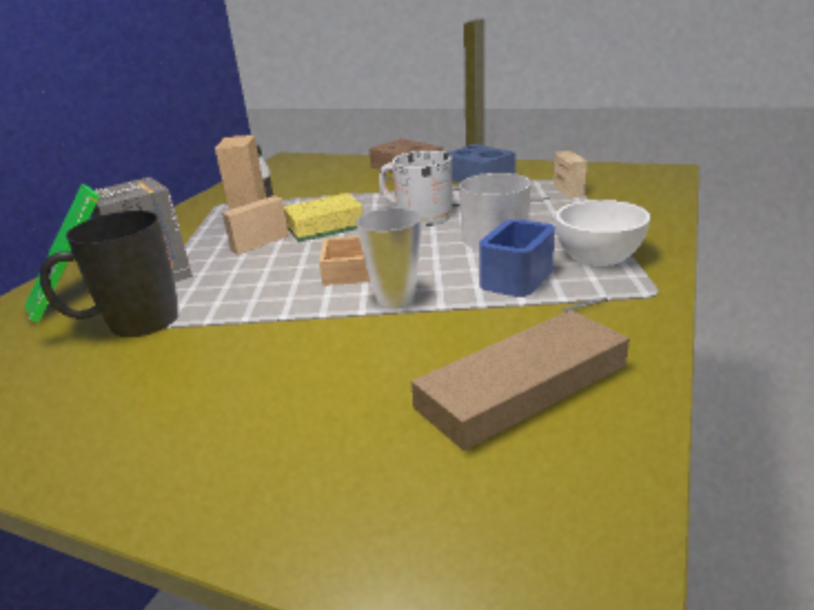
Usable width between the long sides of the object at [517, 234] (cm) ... 4.4 cm
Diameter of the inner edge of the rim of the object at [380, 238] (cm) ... 6.3 cm
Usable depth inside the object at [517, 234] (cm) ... 4.4 cm
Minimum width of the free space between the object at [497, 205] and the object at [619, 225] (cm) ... 4.2 cm
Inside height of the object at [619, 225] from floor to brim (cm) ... 4.6 cm
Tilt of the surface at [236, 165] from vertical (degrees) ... 0 degrees
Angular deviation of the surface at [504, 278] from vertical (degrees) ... 0 degrees
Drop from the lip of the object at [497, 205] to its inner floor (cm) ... 7.1 cm
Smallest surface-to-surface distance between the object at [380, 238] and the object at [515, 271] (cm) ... 6.7 cm
